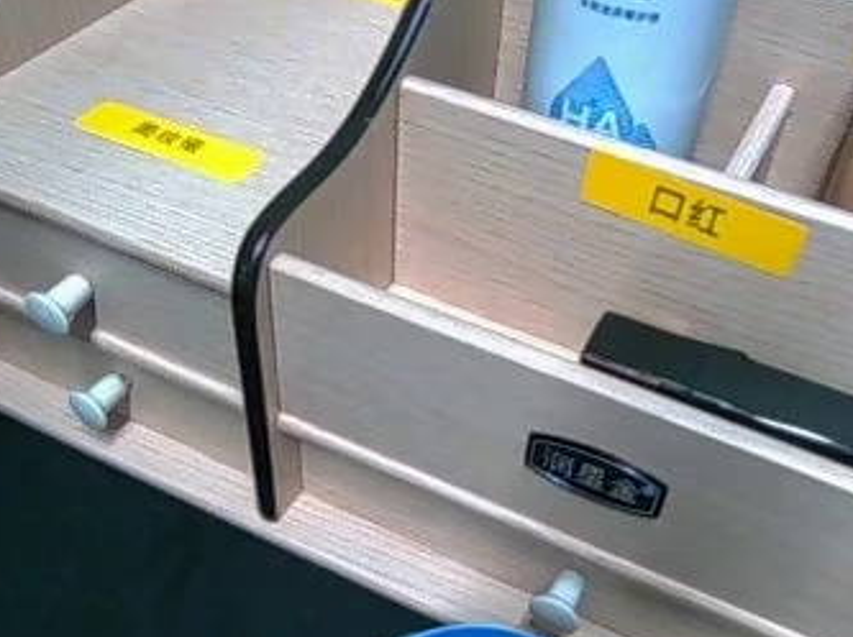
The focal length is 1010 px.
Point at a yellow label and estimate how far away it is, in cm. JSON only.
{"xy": [692, 213], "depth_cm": 21.9}
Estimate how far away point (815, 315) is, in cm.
22.2
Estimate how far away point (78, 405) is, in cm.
27.3
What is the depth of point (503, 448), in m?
0.216
